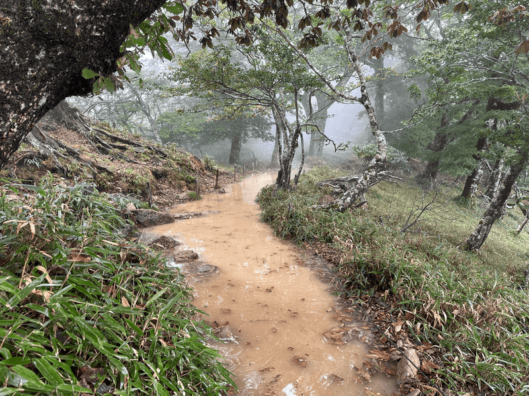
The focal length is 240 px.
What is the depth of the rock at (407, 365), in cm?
236.7
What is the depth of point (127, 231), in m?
4.379
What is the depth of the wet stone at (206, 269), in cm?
418.0
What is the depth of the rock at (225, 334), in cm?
276.1
